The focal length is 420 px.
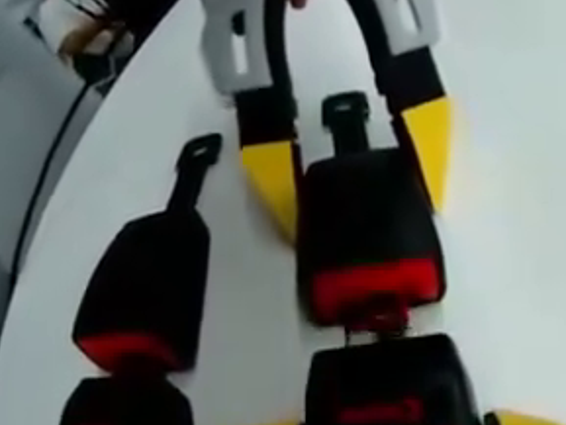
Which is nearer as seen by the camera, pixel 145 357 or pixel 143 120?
pixel 145 357

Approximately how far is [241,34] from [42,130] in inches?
10.84

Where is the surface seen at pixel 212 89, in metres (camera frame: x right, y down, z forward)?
(-0.060, -0.099, 0.326)

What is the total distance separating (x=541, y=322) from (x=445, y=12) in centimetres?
31.0

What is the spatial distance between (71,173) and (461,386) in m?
0.320

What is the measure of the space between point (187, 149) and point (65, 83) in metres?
0.225

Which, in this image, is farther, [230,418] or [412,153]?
[412,153]

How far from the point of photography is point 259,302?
17.1cm

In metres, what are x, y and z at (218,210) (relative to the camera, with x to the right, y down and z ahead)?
(-0.035, -0.001, 0.219)

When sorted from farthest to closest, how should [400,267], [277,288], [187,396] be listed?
1. [277,288]
2. [187,396]
3. [400,267]

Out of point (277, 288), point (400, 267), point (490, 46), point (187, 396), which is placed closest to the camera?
point (400, 267)

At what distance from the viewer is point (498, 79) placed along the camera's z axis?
0.773 ft

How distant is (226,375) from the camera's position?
152 millimetres

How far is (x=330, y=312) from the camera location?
0.454 feet

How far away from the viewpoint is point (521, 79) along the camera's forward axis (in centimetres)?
23.0

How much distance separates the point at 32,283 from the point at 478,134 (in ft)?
0.941

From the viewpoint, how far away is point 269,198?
17.0 centimetres

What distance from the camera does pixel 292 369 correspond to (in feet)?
0.478

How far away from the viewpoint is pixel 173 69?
0.393 metres

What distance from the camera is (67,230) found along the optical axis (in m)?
0.257

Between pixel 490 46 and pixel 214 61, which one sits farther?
pixel 490 46

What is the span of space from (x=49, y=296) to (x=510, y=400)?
0.241m

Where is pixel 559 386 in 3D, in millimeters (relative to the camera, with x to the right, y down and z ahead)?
(90, 59, 107)
